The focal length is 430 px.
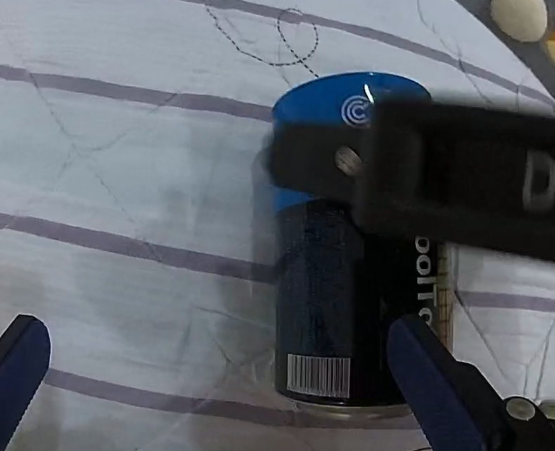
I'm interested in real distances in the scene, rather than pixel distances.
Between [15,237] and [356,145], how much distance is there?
0.469 ft

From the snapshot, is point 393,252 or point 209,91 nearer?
point 393,252

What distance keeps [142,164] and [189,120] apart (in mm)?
29

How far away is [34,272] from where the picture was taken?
0.157 metres

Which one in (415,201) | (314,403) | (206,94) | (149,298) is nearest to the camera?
(415,201)

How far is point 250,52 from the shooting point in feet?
0.645

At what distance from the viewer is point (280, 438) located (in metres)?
0.167

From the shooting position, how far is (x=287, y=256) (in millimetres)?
143

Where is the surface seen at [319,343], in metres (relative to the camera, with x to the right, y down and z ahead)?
(0.013, 0.036, 0.130)

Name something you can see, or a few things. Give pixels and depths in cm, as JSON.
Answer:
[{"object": "striped light blue cloth", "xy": [57, 184], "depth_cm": 16.6}]

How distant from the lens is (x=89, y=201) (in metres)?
0.168

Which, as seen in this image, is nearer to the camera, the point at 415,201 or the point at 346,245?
the point at 415,201

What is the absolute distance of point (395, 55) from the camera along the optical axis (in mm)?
214

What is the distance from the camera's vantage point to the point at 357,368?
0.124 m

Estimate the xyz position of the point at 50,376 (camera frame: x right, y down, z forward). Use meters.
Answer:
(-0.089, 0.063, 0.151)

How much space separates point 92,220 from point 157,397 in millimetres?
78

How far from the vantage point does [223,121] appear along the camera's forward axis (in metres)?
0.187

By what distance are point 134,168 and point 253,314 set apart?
79 millimetres
